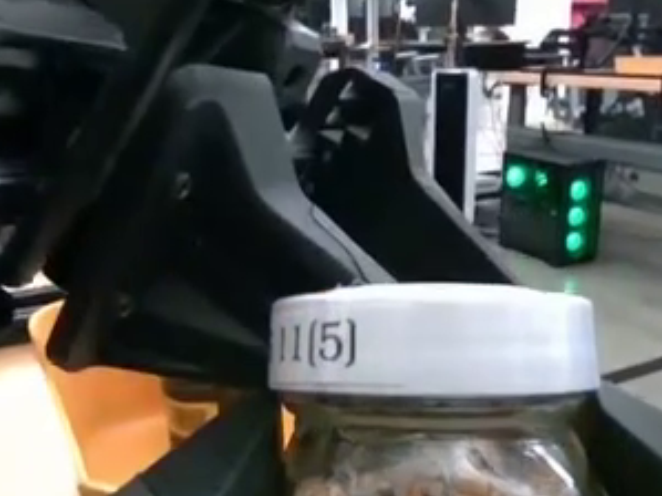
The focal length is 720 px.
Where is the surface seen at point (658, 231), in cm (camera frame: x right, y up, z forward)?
(184.1, 9.1, 397.7)

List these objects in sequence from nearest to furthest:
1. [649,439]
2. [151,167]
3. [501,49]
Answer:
[649,439], [151,167], [501,49]

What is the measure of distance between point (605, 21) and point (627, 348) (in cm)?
198.8

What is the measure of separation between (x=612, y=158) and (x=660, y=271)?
597 mm

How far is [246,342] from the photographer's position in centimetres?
13.3

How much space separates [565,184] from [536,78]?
2.064 feet

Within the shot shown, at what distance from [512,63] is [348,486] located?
411.7 centimetres

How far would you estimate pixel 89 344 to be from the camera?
12.9 cm

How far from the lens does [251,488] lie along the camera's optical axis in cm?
8.2

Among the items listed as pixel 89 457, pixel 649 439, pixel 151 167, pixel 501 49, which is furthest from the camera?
pixel 501 49

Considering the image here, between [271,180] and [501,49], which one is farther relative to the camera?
[501,49]

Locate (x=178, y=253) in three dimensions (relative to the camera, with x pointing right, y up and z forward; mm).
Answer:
(-28, -1, 131)

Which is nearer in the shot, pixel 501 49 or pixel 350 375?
pixel 350 375

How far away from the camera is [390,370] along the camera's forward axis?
0.278ft

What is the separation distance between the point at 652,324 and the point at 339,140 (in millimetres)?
2876

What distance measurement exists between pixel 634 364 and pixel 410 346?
262.0cm

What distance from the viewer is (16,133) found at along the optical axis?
111mm

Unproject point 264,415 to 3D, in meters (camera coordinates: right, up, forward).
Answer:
(-0.009, -0.022, 0.093)

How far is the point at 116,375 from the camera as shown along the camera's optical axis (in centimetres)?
40.2

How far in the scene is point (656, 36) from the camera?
361.3cm

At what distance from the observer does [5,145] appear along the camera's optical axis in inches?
4.35

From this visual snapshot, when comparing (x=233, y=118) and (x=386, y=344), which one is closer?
(x=386, y=344)

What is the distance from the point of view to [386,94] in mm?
205
